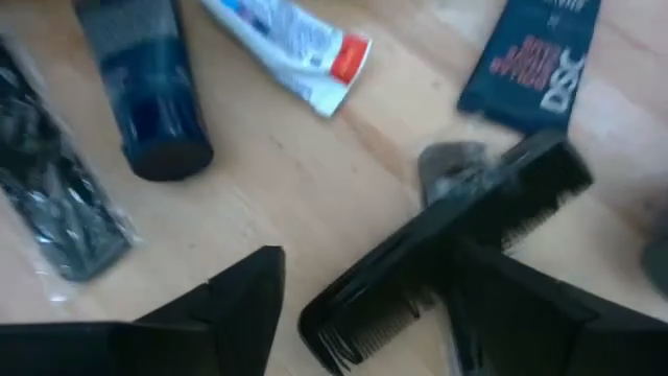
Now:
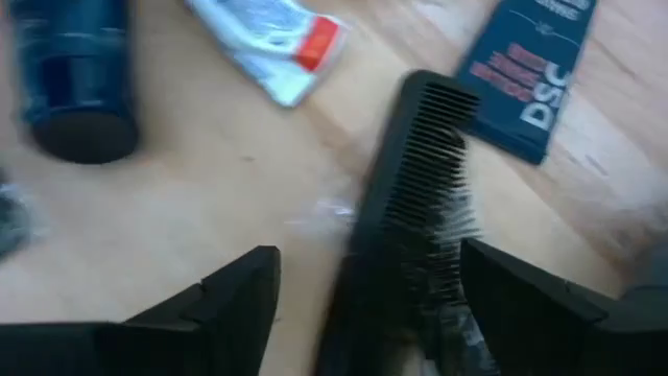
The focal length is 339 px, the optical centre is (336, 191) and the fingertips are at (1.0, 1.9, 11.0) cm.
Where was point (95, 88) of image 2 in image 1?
[174, 120]
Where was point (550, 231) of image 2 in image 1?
[578, 205]
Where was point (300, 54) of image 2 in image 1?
[336, 71]
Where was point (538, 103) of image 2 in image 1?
[555, 89]
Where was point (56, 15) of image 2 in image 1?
[139, 63]
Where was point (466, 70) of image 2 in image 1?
[485, 67]
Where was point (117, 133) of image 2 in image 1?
[194, 154]
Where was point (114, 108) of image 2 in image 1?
[190, 134]
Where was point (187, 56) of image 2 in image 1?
[238, 83]
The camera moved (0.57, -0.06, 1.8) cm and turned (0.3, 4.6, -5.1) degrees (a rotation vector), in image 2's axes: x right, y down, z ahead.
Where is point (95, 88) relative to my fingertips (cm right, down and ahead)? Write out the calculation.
In image 1: (174, 120)
Lens distortion: small
With the camera's turn undone = (174, 120) rotated by (-0.3, -4.6, 5.1) degrees = (147, 103)
Disparity in x = 147 - 95 = 52 px
Pixels from centre = 147 - 336 = -189 px
Depth = (focal length * move right - pixels from centre * move ahead) / disparity = (339 * 0.57 - (-189) * 1.8) / 52 = (193.23 - (-340.2)) / 52 = 533.43 / 52 = 10.3 cm
Right of the camera ~ -7.5 cm
Down from the camera ~ -3.2 cm
From the fingertips = (right, down, depth) - fingertips = (-7.5, -3.2, 10.3) - (1.0, 1.9, 11.0) = (-8.5, -5.1, -0.7) cm
Would closing now pinch that exact spot? no
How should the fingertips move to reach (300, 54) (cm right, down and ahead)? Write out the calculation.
In image 1: (336, 71)
Lens distortion: small
With the camera's turn undone = (336, 71) rotated by (-0.3, -4.6, 5.1) degrees = (319, 72)
Disparity in x = 319 - 300 = 19 px
Pixels from centre = 319 - 336 = -17 px
Depth = (focal length * move right - pixels from centre * move ahead) / disparity = (339 * 0.57 - (-17) * 1.8) / 19 = (193.23 - (-30.6)) / 19 = 223.83 / 19 = 11.8 cm
Right of the camera = (x - centre x) * depth / focal length = (300 - 336) * 11.8 / 339 = -1.3 cm
Down from the camera = (y - centre y) * depth / focal length = (54 - 191) * 11.8 / 339 = -4.8 cm
From the fingertips = (right, down, depth) - fingertips = (-1.3, -4.8, 11.8) - (1.0, 1.9, 11.0) = (-2.3, -6.7, 0.8) cm
Would closing now pinch that exact spot? no
